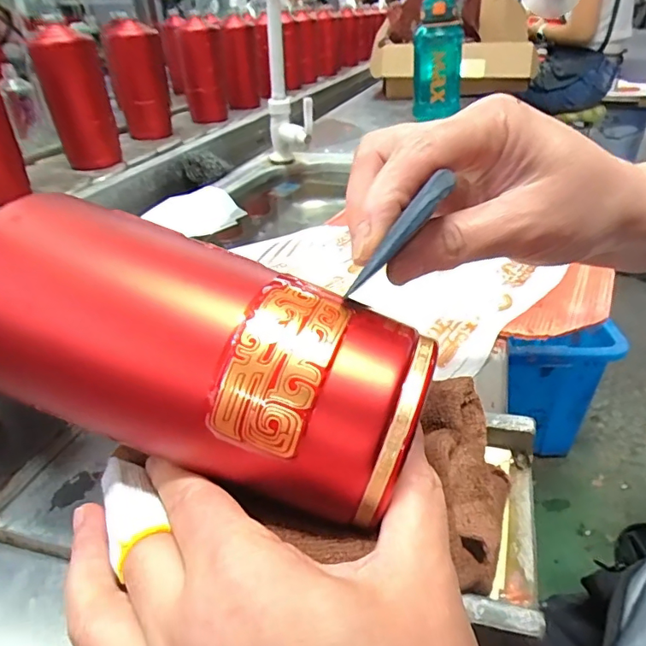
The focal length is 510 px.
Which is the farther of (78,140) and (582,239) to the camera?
(78,140)

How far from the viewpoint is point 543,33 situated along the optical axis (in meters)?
2.214

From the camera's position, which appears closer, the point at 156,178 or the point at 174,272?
the point at 174,272

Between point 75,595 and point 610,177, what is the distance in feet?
0.808

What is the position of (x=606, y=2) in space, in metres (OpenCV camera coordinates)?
(1.125, -1.271, 2.006)

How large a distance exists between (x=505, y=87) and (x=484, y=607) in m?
1.356

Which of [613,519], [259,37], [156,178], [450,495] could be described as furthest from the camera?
[259,37]

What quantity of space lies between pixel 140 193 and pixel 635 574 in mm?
654

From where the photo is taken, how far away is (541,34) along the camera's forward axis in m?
2.227

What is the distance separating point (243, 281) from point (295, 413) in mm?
60

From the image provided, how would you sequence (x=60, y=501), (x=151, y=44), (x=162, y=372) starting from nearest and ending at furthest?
(x=162, y=372) < (x=60, y=501) < (x=151, y=44)

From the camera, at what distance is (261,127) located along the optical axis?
1.010 meters

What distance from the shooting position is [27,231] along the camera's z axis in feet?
0.599

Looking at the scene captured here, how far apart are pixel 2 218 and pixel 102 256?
1.36 inches

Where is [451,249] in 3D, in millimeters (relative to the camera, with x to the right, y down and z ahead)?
(50, -29, 197)

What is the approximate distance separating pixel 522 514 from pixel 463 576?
6.3 centimetres

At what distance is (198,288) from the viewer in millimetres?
192

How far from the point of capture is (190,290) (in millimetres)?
191

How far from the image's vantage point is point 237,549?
0.137 m

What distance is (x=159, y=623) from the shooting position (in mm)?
141

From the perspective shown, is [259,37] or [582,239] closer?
[582,239]

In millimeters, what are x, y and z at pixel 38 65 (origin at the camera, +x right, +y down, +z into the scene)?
(-371, -336, 660)

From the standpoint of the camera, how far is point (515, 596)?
182mm
